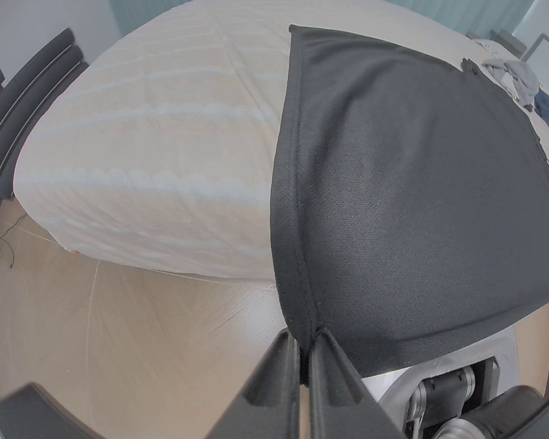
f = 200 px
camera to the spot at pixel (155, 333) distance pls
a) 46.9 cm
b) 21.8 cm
a)
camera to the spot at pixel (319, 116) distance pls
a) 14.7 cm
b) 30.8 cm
a)
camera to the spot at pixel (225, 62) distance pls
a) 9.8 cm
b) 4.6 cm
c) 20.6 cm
c)
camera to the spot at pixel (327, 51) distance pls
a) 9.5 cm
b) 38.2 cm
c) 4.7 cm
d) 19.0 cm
d)
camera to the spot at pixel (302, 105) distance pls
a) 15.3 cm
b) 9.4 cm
a)
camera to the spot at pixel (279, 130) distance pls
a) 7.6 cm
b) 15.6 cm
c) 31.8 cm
b)
